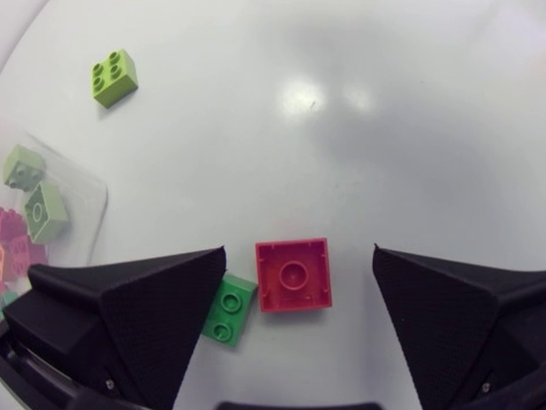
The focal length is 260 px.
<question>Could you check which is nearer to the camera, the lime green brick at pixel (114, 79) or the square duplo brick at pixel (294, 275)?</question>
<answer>square duplo brick</answer>
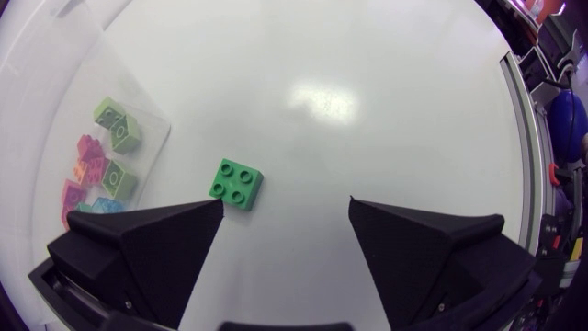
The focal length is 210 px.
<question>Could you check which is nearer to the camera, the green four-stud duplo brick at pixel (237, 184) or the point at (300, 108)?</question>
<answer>green four-stud duplo brick at pixel (237, 184)</answer>
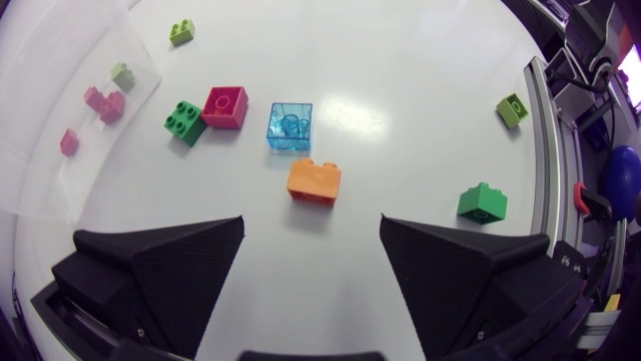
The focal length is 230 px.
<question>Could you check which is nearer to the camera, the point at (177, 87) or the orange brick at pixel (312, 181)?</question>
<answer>orange brick at pixel (312, 181)</answer>
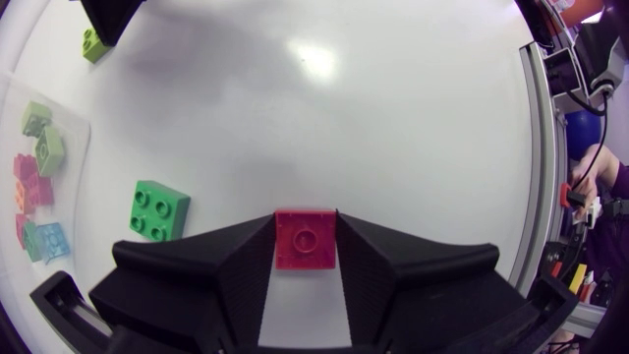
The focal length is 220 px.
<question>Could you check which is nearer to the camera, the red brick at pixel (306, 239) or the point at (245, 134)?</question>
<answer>red brick at pixel (306, 239)</answer>
